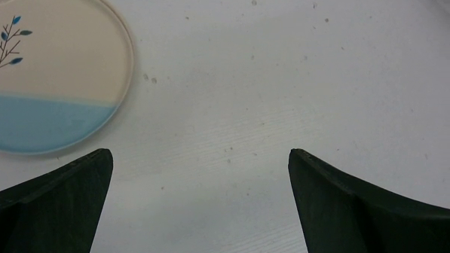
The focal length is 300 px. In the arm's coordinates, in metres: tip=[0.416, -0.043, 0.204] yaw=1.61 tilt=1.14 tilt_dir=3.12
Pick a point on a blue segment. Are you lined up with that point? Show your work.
Blue segment: pixel (15, 124)
Spot straight below the gripper: (184, 180)
Gap right in the picture ≈ -0.190 m
Gap up in the picture ≈ 0.058 m
Picture right, in the arm's axes = (cos(yaw), sin(yaw)) = (cos(1.61), sin(1.61)) = (-0.039, 0.999)
Picture up, in the arm's axes = (-sin(yaw), cos(yaw)) = (-0.999, -0.039)
Move = gap right × picture right + gap up × picture up = -0.190 × (-0.039, 0.999) + 0.058 × (-0.999, -0.039) = (-0.051, -0.192) m
New position = tip + move = (0.416, -0.043) + (-0.051, -0.192) = (0.365, -0.235) m
Distance to move = √((-0.051)² + (-0.192)²) = 0.199 m
Lined up (within 0.02 m)? 0.199 ≥ 0.02, so no
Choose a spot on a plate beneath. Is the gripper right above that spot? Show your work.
Plate beneath: pixel (50, 51)
Spot straight below the gripper: (184, 180)
Gap right in the picture ≈ -0.164 m
Gap up in the picture ≈ 0.152 m
Picture right, in the arm's axes = (cos(yaw), sin(yaw)) = (cos(1.61), sin(1.61)) = (-0.039, 0.999)
Picture up, in the arm's axes = (-sin(yaw), cos(yaw)) = (-0.999, -0.039)
Move = gap right × picture right + gap up × picture up = -0.164 × (-0.039, 0.999) + 0.152 × (-0.999, -0.039) = (-0.145, -0.170) m
New position = tip + move = (0.416, -0.043) + (-0.145, -0.170) = (0.271, -0.213) m
Distance to move = √((-0.145)² + (-0.170)²) = 0.223 m
Lined up (within 0.02 m)? 0.223 ≥ 0.02, so no
